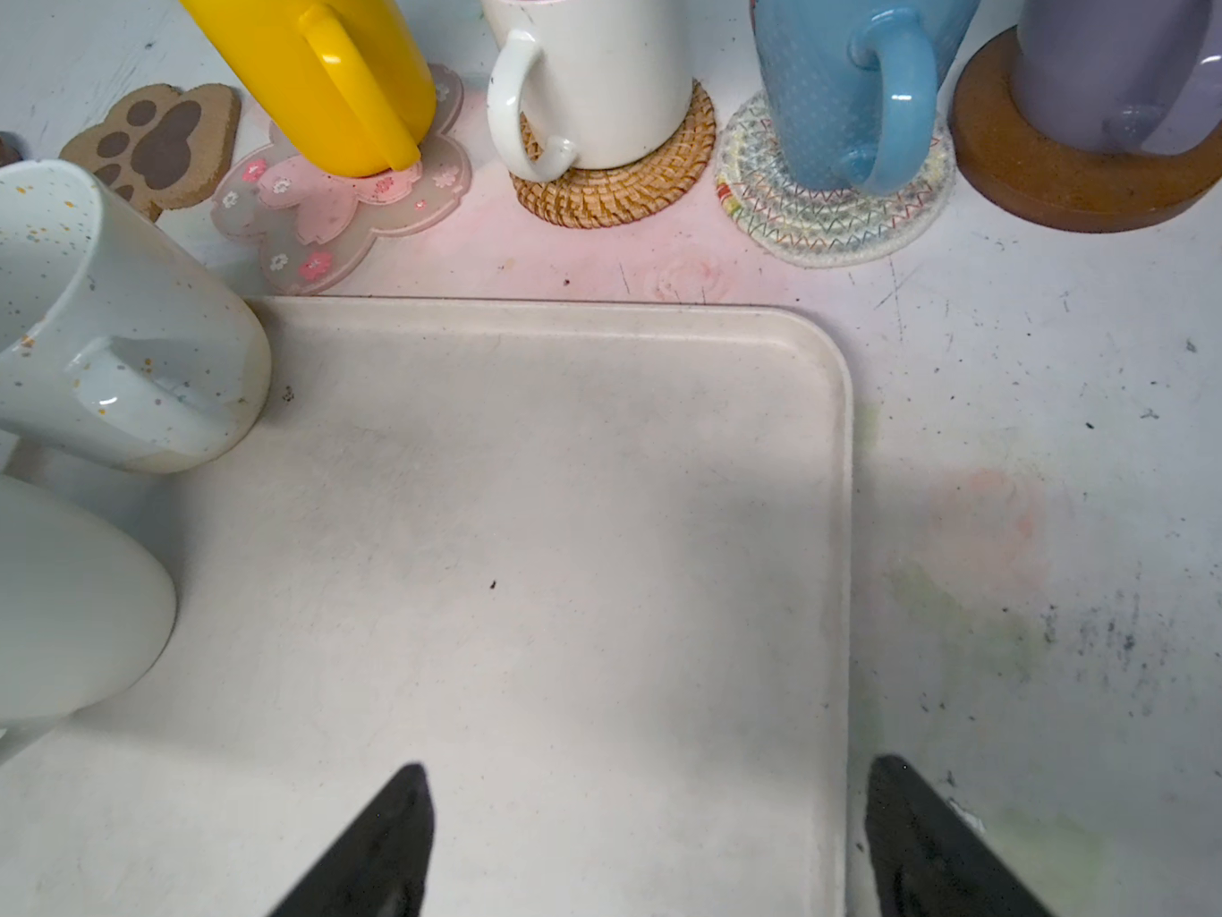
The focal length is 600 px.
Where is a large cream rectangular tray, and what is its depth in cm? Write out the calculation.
Position in the image: (558, 536)
Edge pixels: (322, 299), (322, 847)
Span in the image = 847 − 299 = 548 px
Physical span ≈ 22.1 cm
Distance from the camera = focal length × physical span / span in the image = 600 × 22.1 / 548 = 24.2 cm
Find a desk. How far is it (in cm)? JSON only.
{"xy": [1162, 488], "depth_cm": 20.8}
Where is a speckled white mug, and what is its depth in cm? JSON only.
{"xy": [66, 320], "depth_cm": 19.8}
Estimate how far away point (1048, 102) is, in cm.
24.5
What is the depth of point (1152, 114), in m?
0.218
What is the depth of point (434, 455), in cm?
26.2
